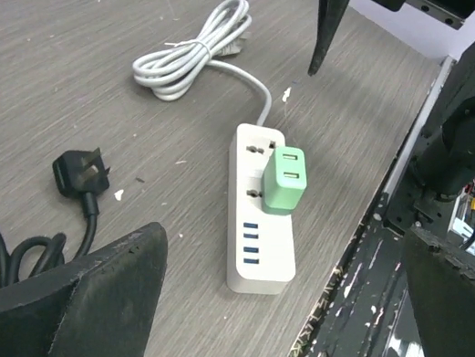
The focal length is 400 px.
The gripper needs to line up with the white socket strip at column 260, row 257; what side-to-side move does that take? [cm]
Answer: Left 2.1 cm.
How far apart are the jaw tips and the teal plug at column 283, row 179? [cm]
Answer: Approximately 15.6 cm.
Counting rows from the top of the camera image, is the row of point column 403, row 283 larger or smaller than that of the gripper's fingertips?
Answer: Larger.
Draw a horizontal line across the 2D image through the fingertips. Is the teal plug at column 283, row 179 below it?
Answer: No.
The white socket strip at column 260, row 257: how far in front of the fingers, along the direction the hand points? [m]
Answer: Approximately 0.076 m.
